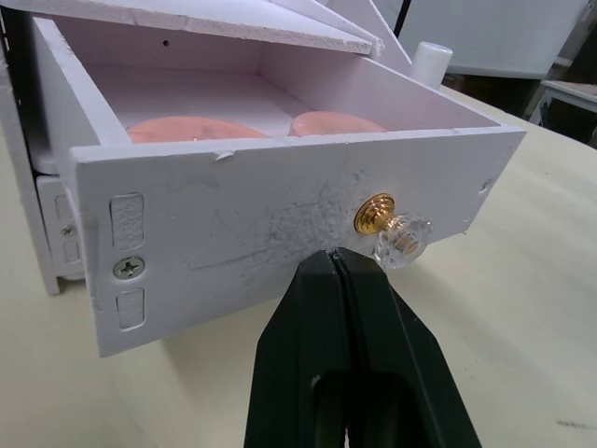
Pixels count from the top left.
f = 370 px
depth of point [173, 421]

0.122 m.

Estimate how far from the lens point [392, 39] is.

0.301 m.

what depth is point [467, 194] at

0.132 m.

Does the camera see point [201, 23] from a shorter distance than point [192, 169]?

No.

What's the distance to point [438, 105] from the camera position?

0.147 m.

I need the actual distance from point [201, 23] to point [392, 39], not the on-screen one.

0.220 m.

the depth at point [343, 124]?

0.150 m.

